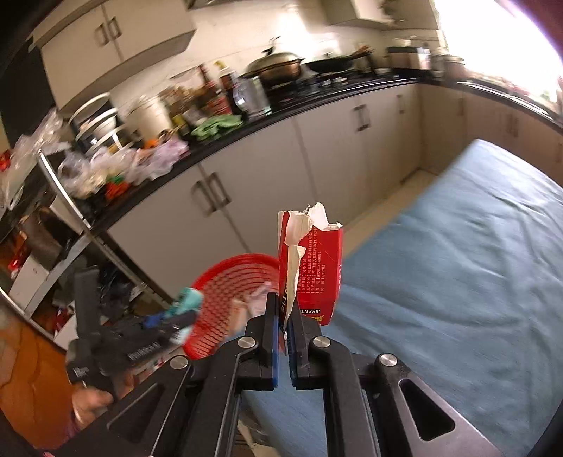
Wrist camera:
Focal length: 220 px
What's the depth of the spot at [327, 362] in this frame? The depth is 6.9 centimeters.
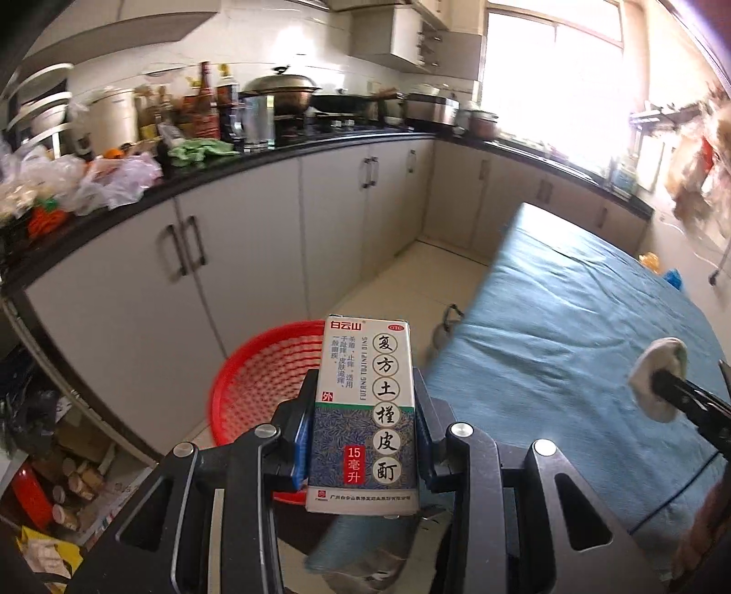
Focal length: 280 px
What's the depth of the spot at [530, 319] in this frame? The depth is 25.8 centimeters.
